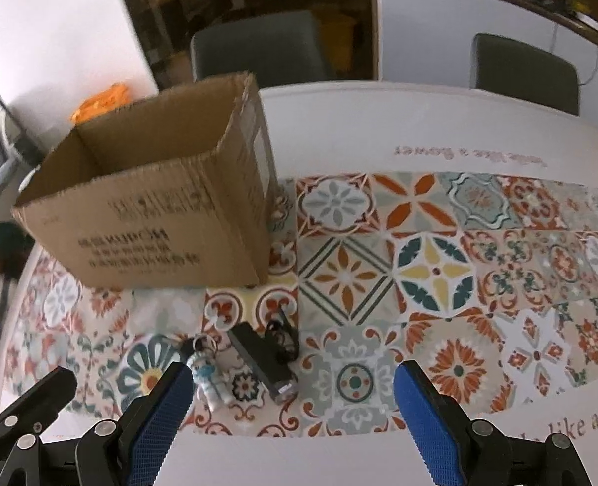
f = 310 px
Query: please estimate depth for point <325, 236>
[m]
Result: Around 0.318 meters
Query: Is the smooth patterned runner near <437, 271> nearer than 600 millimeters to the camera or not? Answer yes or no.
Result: Yes
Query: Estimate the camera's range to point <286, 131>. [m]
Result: Around 0.454 meters
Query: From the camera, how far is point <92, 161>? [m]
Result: Around 0.321 meters
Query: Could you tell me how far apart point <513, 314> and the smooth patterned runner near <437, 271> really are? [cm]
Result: Around 9.2 centimeters
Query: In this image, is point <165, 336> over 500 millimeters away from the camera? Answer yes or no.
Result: No
